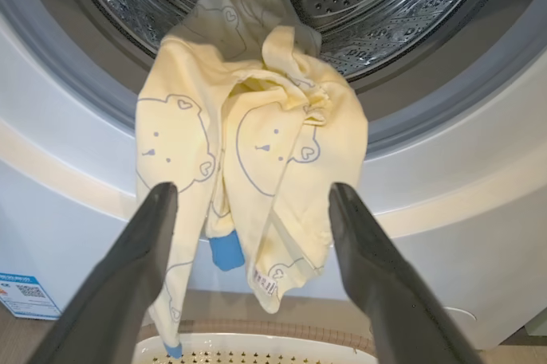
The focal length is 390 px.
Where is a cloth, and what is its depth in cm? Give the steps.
Pixel: (251, 121)
Endpoints: (137, 163), (366, 139)
Span in the image = √((366 - 137)² + (163 - 139)²) = 230 px
True span ≈ 15.4 cm
Distance = focal length × true span / span in the image = 390 × 15.4 / 230 = 26.1 cm
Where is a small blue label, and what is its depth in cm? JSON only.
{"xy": [17, 290], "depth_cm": 43.5}
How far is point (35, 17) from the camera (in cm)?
22.0
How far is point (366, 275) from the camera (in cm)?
7.6
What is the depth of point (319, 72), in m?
0.275
